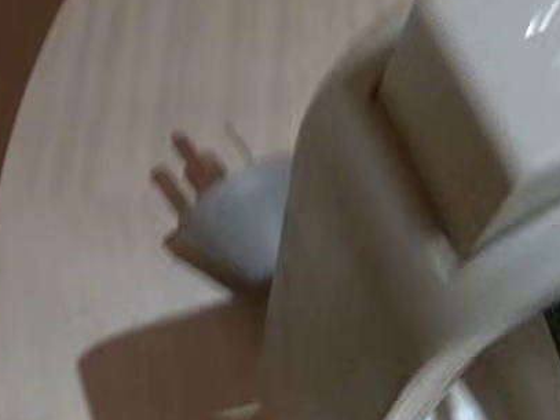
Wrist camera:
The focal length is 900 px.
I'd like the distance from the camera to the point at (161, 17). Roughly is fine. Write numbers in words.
thirty-one centimetres
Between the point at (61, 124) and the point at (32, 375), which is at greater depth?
the point at (61, 124)
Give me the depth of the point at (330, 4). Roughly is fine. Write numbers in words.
thirty-three centimetres
